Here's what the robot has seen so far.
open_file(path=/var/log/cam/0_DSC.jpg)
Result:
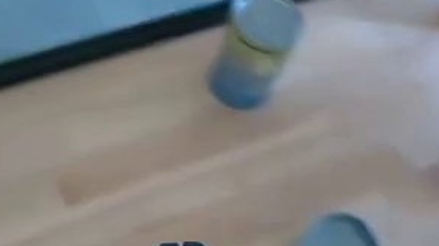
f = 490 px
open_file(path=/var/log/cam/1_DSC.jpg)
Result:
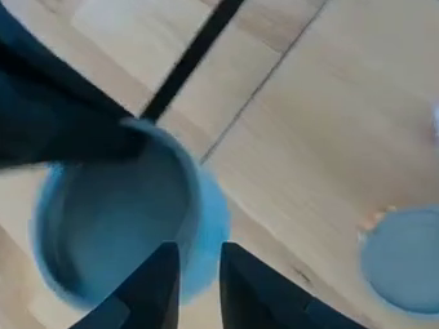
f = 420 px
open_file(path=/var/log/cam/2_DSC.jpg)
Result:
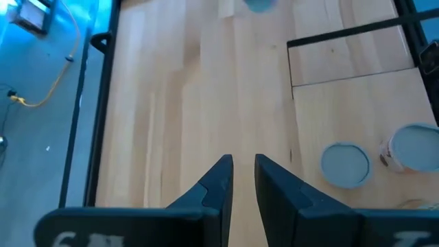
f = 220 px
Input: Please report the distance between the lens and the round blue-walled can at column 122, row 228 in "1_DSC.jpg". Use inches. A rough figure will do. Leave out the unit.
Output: 6
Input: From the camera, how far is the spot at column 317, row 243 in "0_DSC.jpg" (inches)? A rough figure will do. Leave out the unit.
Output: 17
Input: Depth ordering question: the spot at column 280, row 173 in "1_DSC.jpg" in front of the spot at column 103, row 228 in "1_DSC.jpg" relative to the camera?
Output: Nope
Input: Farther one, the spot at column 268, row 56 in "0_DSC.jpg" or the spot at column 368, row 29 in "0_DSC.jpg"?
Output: spot at column 368, row 29 in "0_DSC.jpg"
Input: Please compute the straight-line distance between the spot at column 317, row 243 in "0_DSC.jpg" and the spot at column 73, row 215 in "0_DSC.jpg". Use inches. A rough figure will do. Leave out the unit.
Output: 9
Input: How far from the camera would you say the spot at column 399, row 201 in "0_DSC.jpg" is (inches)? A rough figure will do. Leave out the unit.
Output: 20
